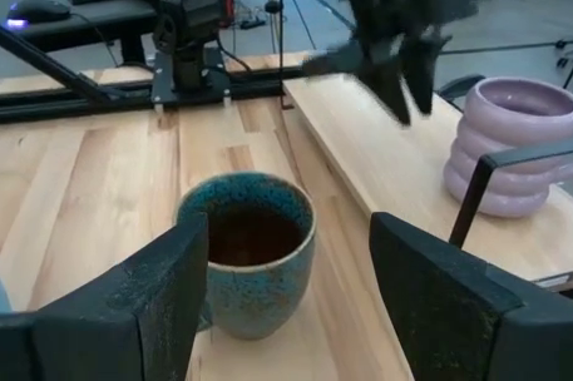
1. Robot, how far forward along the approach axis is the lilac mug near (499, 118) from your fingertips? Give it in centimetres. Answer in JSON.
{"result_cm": 21.6}
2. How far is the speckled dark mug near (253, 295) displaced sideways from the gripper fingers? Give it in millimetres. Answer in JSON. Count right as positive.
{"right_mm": -11}
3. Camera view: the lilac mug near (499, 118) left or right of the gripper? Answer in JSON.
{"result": "right"}
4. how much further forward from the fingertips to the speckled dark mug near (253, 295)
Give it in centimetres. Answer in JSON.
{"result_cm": 11.7}
